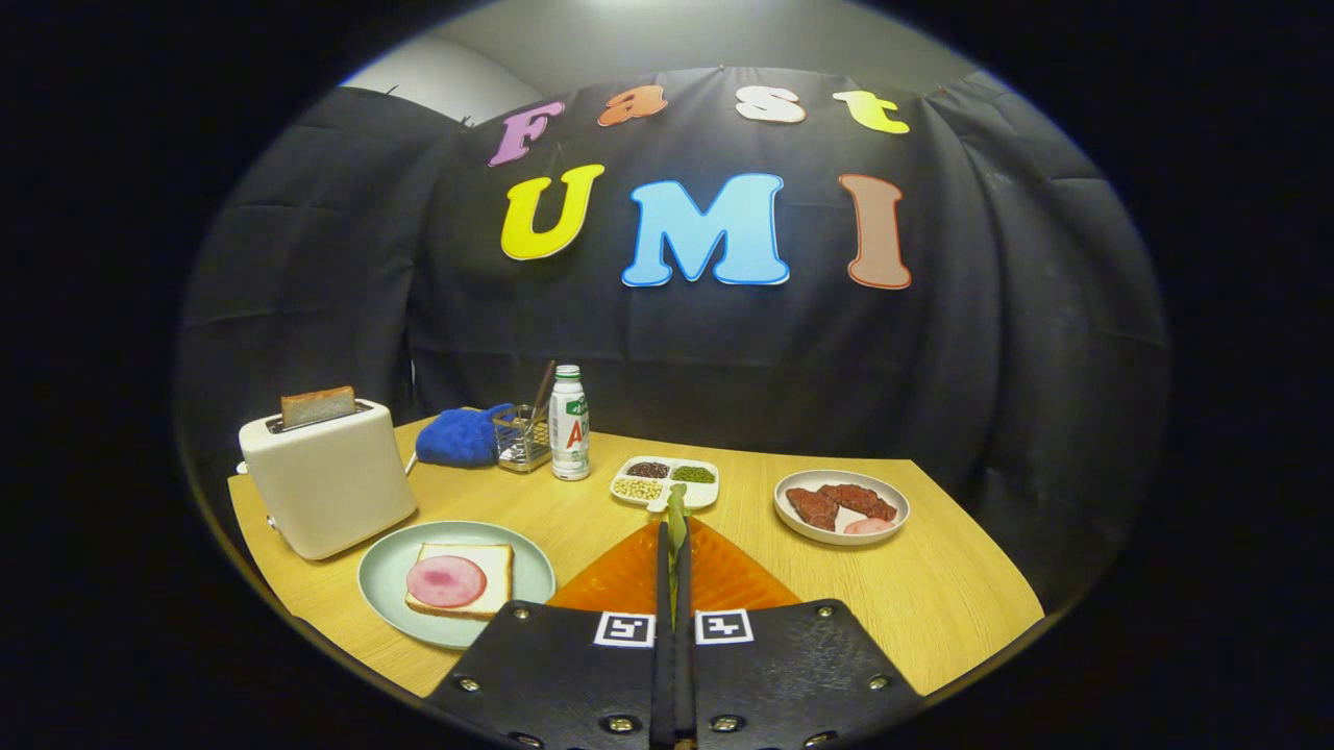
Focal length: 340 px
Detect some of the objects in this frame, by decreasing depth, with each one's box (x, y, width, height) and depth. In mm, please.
- blue letter M: [622, 174, 167, 112]; 627 mm
- metal wire basket: [492, 404, 59, 69]; 530 mm
- white divided plate: [774, 470, 136, 76]; 522 mm
- white bottle: [548, 365, 42, 115]; 503 mm
- blue cloth: [416, 403, 96, 64]; 498 mm
- white divided plate: [611, 456, 110, 56]; 479 mm
- cooked meat patty: [819, 484, 77, 37]; 456 mm
- cooked meat patty: [786, 488, 53, 43]; 425 mm
- bread slice: [405, 543, 109, 77]; 265 mm
- pink ham slice: [407, 555, 80, 52]; 208 mm

